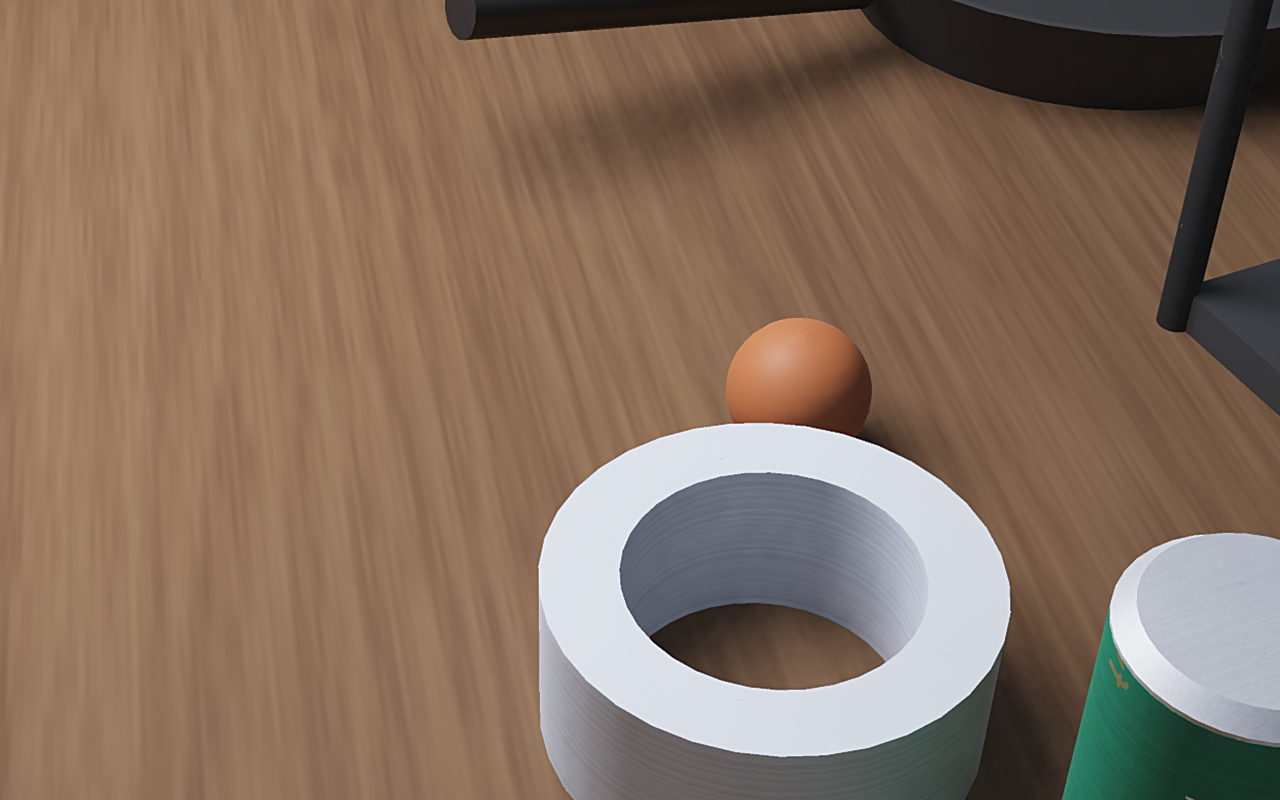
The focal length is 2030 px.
Prompt: Find how much deeper the spot at pixel column 154, row 135 is than the spot at pixel column 1097, row 627 in this image. Measure in inches.
Response: approximately 7.0 inches

Prompt: Who's farther from the camera here, the ball at column 800, row 378 or the spot at pixel column 728, row 774?
Response: the ball at column 800, row 378

Prompt: Do you think the spot at pixel column 1193, row 130 or the spot at pixel column 122, row 464 is closer to the camera?
Response: the spot at pixel column 122, row 464

Prompt: Where along the depth axis is the spot at pixel column 731, row 231, counting from the camera? Measure in inches.
Response: approximately 27.3 inches

Prompt: What distance separates the spot at pixel column 1122, row 639 from the camera? Measure in inches.
Response: approximately 14.5 inches

Prompt: Tell me how far it is between the ball at column 800, row 378 and the spot at pixel column 1097, row 627. Measure in inches.
Response: approximately 4.2 inches

